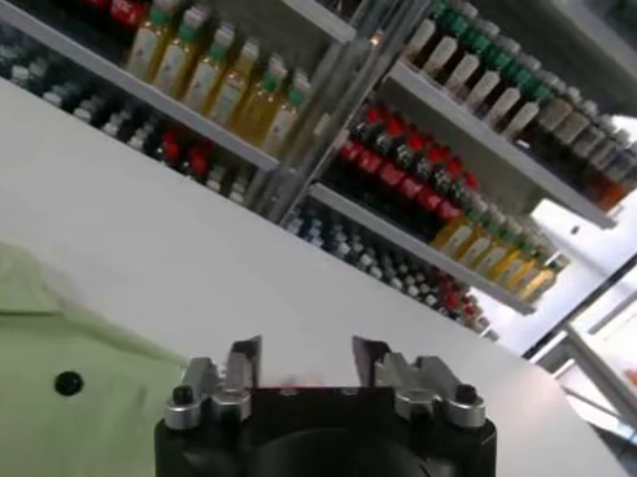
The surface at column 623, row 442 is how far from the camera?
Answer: 2805 mm
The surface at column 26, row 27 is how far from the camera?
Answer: 867 mm
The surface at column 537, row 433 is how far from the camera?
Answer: 593 mm
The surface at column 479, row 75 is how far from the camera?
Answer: 1135 mm
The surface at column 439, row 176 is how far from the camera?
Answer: 1215 mm
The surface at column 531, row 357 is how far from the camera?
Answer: 1400 mm
